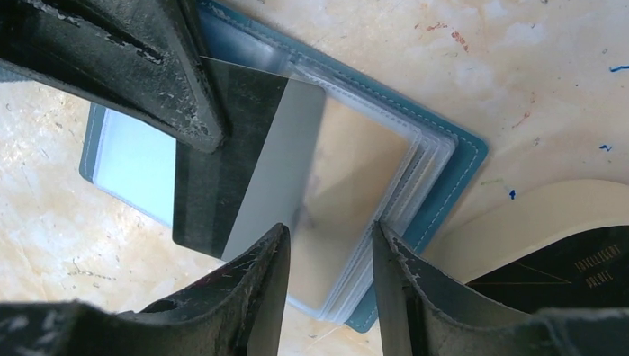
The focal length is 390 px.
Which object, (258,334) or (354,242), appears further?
(354,242)

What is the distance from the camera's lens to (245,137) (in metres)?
0.147

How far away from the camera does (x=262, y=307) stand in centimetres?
8.9

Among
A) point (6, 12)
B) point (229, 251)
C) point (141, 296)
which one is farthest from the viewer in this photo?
point (141, 296)

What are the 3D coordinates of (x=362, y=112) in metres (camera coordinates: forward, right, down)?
(0.132, 0.016, -0.022)

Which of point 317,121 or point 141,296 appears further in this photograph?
point 141,296

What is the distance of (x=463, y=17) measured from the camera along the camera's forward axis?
13.1 centimetres

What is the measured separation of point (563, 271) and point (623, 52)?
0.078 m

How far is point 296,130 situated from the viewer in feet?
0.462

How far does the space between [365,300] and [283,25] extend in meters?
0.117

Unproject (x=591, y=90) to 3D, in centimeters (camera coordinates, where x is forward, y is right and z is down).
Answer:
(12.7, 9.6, -3.0)

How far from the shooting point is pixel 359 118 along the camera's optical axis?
133 mm

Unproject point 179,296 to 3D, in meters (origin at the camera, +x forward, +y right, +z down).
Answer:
(0.081, -0.027, 0.024)

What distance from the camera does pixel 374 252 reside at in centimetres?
13.7

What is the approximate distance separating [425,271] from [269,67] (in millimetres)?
95

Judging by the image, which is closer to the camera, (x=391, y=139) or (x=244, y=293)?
(x=244, y=293)

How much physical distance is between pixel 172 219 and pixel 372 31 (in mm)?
114

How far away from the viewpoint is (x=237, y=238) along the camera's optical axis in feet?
0.547

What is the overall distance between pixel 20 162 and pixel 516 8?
0.789 feet

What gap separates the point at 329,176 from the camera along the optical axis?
14.2 cm

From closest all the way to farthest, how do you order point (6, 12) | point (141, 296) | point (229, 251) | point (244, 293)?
1. point (244, 293)
2. point (6, 12)
3. point (229, 251)
4. point (141, 296)

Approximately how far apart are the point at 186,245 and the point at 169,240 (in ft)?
0.103

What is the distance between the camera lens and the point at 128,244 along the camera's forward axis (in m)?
0.209
